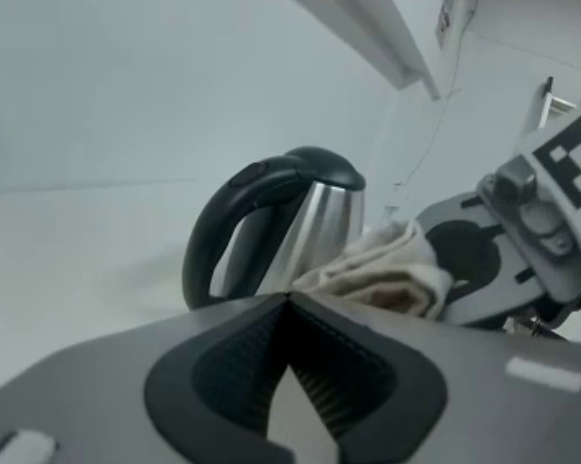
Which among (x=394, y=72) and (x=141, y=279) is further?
(x=394, y=72)

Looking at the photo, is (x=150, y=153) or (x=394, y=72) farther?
(x=394, y=72)

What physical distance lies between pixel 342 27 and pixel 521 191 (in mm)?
874

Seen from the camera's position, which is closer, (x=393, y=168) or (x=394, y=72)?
(x=394, y=72)

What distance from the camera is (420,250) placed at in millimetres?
138

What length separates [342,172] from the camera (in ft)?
0.73

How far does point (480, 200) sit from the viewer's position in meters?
0.15

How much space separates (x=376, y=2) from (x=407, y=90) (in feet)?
2.78

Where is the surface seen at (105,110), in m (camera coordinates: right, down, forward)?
(-0.353, -0.213, 0.364)

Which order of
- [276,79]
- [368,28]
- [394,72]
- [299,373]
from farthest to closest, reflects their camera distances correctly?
1. [394,72]
2. [368,28]
3. [276,79]
4. [299,373]

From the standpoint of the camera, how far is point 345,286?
5.07 inches

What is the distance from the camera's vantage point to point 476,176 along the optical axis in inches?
64.46

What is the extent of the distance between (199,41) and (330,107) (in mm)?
592

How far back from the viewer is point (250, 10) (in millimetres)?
428

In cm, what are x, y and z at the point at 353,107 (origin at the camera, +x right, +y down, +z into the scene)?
(28.8, -55.2, 99.3)

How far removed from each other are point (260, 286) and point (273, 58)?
605mm

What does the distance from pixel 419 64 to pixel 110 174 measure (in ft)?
4.87

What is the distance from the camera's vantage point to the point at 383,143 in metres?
1.49

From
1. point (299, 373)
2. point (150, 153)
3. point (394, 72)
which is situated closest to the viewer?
point (299, 373)

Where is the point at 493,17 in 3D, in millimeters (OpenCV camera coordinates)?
(1666, -1619, 1160)

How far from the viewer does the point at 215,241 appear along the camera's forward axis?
188 mm

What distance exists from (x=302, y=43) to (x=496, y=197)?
71.0 centimetres

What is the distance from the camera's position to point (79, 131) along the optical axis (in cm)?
35.0
